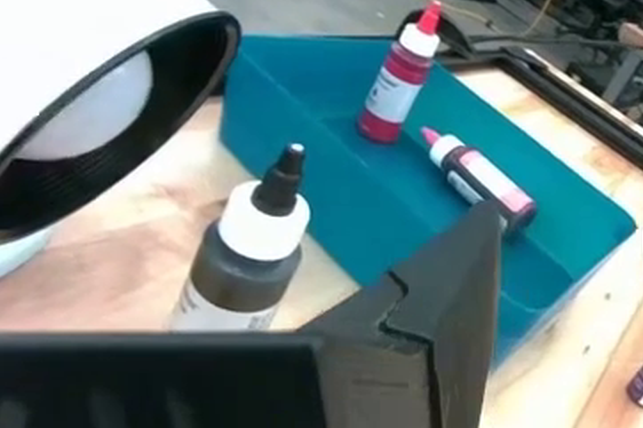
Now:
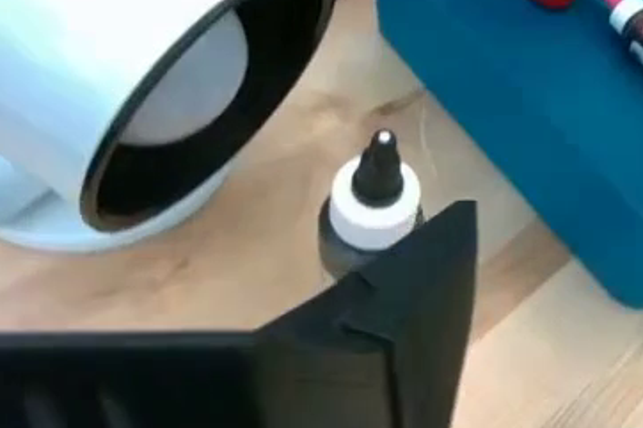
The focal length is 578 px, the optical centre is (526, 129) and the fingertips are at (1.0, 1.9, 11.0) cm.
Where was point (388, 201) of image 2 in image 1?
[287, 210]
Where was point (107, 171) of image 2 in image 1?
[0, 177]
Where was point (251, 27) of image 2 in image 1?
[157, 70]
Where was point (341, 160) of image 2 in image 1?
[176, 243]
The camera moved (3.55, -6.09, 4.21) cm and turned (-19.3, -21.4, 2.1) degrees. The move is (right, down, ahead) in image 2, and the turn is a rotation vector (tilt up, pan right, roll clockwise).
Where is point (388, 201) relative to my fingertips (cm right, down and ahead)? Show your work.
Same point in image 1: (287, 210)
Lens distortion: small
Corrected for the turn = (287, 210) rotated by (19.3, 21.4, -2.1) degrees = (515, 17)
Shift in y = 17 - 201 = -184 px
Pixels from centre = 17 - 129 = -112 px
Depth = (focal length · move down - pixels from centre · move ahead) / shift = (578 · (-6.09) - (-112) · 4.21) / (-184) = (-3520.02 - (-471.52)) / (-184) = -3048.5 / (-184) = 16.6 cm
Right of the camera = (x - centre x) · depth / focal length = (388 - 526) · 16.6 / 578 = -4.0 cm
Down from the camera = (y - centre y) · depth / focal length = (201 - 129) · 16.6 / 578 = 2.1 cm
Offset = (right, down, depth) - fingertips = (-4.0, 2.1, 16.6) - (1.0, 1.9, 11.0) = (-5.0, 0.2, 5.6) cm
Between the fingers? no
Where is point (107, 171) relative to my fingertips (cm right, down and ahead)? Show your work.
Same point in image 1: (0, 177)
Lens distortion: small
Corrected for the turn = (0, 177) rotated by (19.3, 21.4, -2.1) degrees = (298, 0)
Shift in x = 298 - 107 = 191 px
Pixels from centre = 298 - 526 = -228 px
Depth = (focal length · move right - pixels from centre · move ahead) / shift = (578 · 3.55 - (-228) · 4.21) / 191 = (2051.9 - (-959.88)) / 191 = 3011.78 / 191 = 15.8 cm
Right of the camera ≈ -11.6 cm
Down from the camera ≈ 1.2 cm
Offset = (right, down, depth) - fingertips = (-11.6, 1.2, 15.8) - (1.0, 1.9, 11.0) = (-12.6, -0.7, 4.8) cm
Between the fingers? no
